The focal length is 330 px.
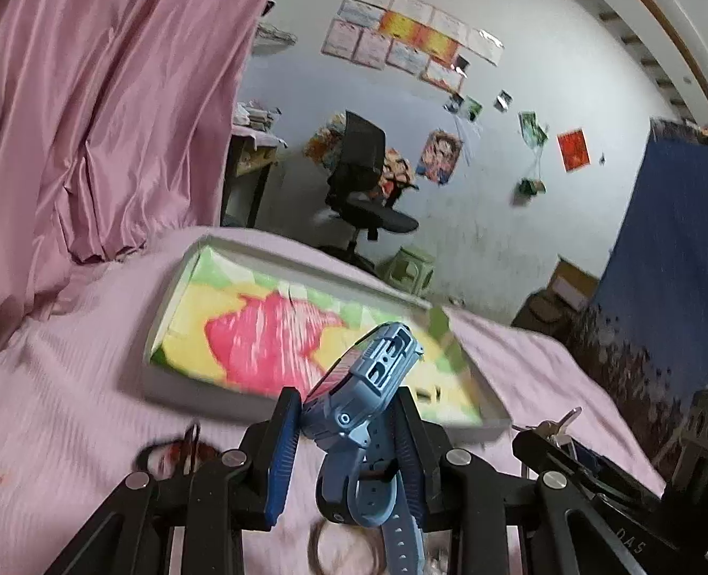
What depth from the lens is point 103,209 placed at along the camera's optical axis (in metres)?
0.534

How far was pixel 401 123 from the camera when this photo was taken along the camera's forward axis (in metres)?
1.955

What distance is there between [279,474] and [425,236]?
2.319 m

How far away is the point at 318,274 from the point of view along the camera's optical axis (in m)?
0.443

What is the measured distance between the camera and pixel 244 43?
2.625ft

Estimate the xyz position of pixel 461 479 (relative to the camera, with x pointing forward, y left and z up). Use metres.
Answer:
(0.064, -0.025, -0.044)

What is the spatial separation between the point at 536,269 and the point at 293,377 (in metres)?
2.750

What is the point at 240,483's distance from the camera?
64mm

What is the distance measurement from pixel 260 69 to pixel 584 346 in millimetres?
2363

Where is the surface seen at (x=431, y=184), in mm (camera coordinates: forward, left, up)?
(2140, -532, 715)

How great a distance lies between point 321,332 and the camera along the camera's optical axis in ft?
1.170

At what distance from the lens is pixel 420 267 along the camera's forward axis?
2.060 meters

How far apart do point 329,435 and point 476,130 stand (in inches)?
94.30

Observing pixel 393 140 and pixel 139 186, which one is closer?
pixel 139 186

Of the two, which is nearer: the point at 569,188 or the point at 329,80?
the point at 329,80

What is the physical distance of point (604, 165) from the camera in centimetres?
215.6

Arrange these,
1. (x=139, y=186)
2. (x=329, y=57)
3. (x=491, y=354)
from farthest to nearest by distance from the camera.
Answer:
1. (x=329, y=57)
2. (x=139, y=186)
3. (x=491, y=354)
